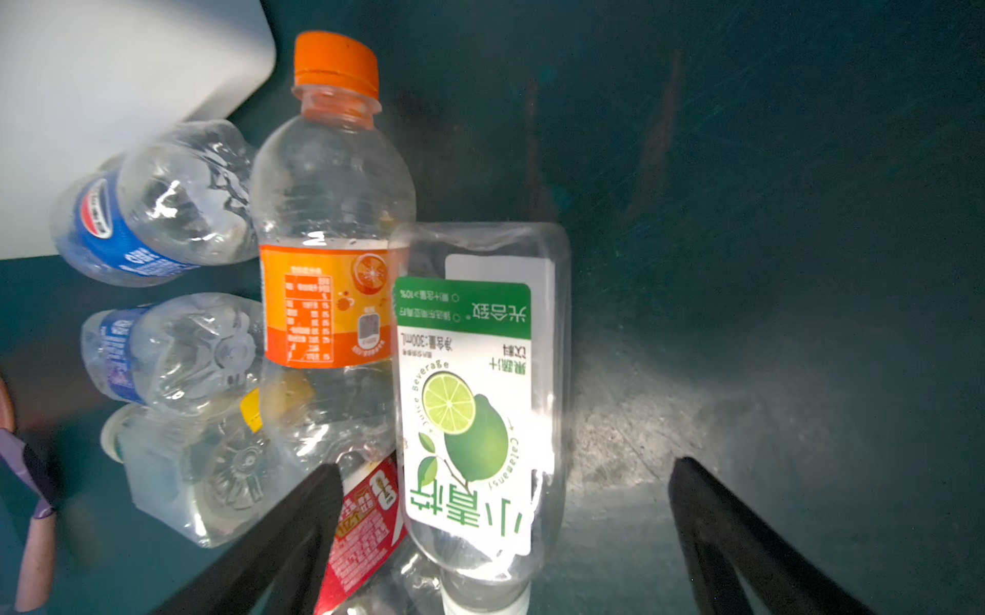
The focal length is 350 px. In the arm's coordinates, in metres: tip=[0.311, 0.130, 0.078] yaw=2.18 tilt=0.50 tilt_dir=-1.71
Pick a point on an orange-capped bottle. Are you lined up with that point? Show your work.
Orange-capped bottle: at (333, 186)
Spot straight below the gripper: (518, 432)
Offset right in the picture ≈ -0.067 m
Offset up in the picture ≈ 0.079 m
Picture right, in the arm's axes = (cos(yaw), sin(yaw)) = (cos(2.18), sin(2.18)) = (-0.572, 0.820)
Picture up, in the arm's axes = (-sin(yaw), cos(yaw)) = (-0.820, -0.572)
Move = offset right × picture right + offset up × picture up = -0.067 × (-0.572, 0.820) + 0.079 × (-0.820, -0.572) = (-0.026, -0.100) m
Target = tip + move = (0.311, 0.130) + (-0.026, -0.100) = (0.285, 0.030) m
Length of the move = √((-0.026)² + (-0.100)²) = 0.103 m
Lined up (within 0.02 m)? 0.103 ≥ 0.02, so no
